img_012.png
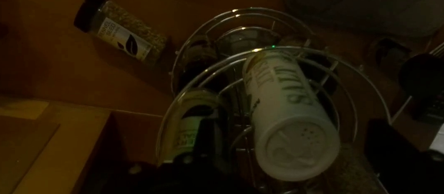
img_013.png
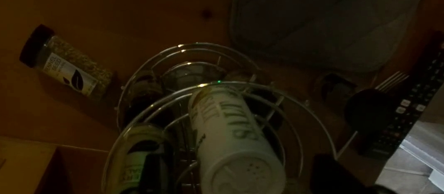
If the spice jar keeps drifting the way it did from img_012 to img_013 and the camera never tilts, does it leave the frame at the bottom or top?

bottom

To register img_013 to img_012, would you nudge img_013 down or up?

up

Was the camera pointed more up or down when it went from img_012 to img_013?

up

